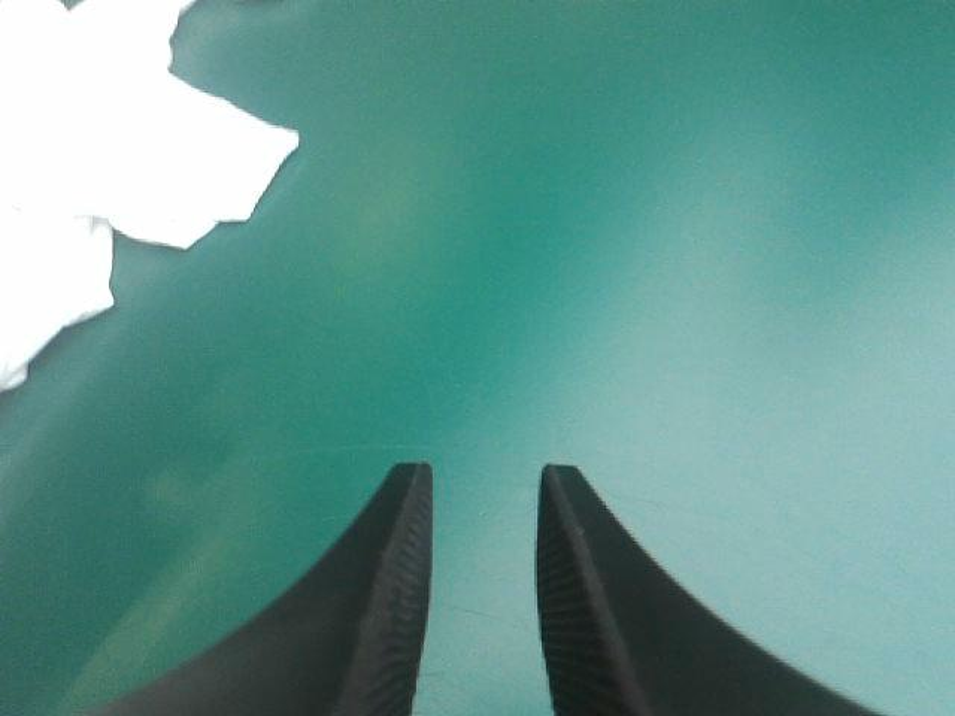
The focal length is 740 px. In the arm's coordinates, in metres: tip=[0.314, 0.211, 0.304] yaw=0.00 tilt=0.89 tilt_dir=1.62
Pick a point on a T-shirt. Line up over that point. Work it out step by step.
T-shirt: pixel (118, 148)
Going straight down, the gripper lands at: (503, 661)
Gap right in the picture ≈ -0.220 m
Gap up in the picture ≈ 0.267 m
Picture right, in the arm's axes = (cos(yaw), sin(yaw)) = (cos(0.00), sin(0.00)) = (1.000, 0.000)
Picture up, in the arm's axes = (-sin(yaw), cos(yaw)) = (0.000, 1.000)
Move = gap right × picture right + gap up × picture up = -0.220 × (1.000, 0.000) + 0.267 × (0.000, 1.000) = (-0.220, 0.267) m
Goal = tip + move = (0.314, 0.211) + (-0.220, 0.267) = (0.094, 0.478) m
Distance to move = √((-0.220)² + 0.267²) = 0.346 m
Lined up to begin with (within 0.02 m)? 0.346 ≥ 0.02, so no
